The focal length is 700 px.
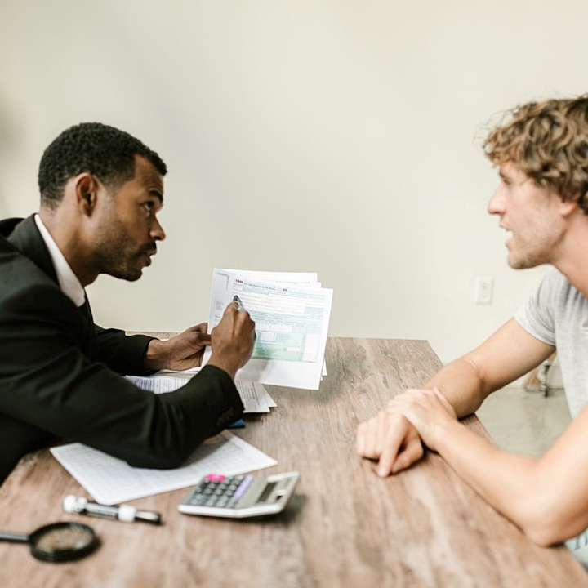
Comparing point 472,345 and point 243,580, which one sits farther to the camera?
point 472,345

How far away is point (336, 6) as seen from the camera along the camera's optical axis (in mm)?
3061

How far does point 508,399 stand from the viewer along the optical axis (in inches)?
137

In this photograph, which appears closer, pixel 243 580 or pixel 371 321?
pixel 243 580

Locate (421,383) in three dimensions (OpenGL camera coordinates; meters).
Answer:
(0.29, -0.21, -1.61)

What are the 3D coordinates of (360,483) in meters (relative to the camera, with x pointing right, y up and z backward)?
(0.11, -0.31, -1.14)

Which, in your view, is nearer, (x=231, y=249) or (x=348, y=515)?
(x=348, y=515)

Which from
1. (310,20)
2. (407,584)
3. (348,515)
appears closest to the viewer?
(407,584)

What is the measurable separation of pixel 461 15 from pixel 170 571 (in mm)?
2869

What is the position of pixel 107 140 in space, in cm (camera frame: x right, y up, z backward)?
(-38, 31, -143)

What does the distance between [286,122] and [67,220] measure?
190cm

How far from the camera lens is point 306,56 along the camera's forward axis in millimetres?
3096

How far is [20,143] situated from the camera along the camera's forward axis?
3127 mm

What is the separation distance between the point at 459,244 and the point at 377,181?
503 millimetres

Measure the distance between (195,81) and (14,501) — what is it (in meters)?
2.40

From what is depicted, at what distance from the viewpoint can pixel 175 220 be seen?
3221mm

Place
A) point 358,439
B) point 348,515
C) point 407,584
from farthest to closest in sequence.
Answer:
point 358,439
point 348,515
point 407,584

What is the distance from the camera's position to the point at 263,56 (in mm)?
3086

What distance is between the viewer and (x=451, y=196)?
3.29m

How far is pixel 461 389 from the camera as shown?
1.46 meters

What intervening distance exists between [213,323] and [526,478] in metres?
0.80

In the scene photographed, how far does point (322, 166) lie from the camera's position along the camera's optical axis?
3.21 metres

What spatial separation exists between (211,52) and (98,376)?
2231 millimetres
